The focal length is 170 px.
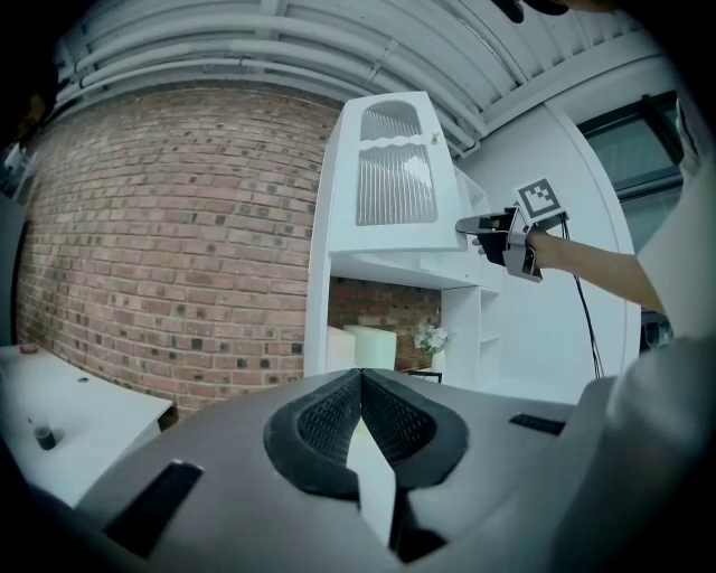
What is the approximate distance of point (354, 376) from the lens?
0.096 m

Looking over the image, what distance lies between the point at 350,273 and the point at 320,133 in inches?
33.30

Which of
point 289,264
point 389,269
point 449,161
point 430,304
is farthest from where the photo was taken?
point 430,304

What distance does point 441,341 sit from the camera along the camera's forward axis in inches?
27.59

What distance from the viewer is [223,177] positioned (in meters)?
0.526

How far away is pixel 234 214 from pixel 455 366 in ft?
3.940

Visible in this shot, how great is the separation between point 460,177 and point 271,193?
0.985 m

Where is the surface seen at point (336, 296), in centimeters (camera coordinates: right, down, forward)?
(-9.8, 4.6, 70.2)

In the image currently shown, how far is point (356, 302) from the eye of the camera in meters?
0.740

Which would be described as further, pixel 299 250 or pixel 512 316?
pixel 512 316

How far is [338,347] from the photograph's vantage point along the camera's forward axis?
0.362 metres

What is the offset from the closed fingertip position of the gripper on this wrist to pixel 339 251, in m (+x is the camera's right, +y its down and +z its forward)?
(-0.053, -0.129, 0.262)

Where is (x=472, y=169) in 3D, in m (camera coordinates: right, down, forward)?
(1.082, -1.110, 1.262)

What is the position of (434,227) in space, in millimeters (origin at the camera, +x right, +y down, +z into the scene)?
(151, -116, 317)

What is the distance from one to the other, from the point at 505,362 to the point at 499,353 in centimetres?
10.4

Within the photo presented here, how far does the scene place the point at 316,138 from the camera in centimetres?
73.5

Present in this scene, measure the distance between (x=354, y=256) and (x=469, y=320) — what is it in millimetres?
654

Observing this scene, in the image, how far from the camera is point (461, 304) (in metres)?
0.761

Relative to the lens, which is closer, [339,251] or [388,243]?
[388,243]

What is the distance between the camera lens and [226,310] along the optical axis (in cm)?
51.3

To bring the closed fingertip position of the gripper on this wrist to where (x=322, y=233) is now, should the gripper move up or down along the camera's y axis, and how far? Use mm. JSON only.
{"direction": "up", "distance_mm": 194}

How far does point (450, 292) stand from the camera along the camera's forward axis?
2.725ft

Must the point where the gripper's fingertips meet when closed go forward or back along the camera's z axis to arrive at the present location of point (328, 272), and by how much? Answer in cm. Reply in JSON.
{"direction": "forward", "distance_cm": 27.3}

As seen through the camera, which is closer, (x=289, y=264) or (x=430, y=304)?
(x=289, y=264)

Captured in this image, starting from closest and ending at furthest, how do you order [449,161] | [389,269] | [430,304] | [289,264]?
[449,161], [389,269], [289,264], [430,304]

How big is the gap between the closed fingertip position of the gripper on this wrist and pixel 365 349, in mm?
344

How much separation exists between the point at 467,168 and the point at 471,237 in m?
1.208
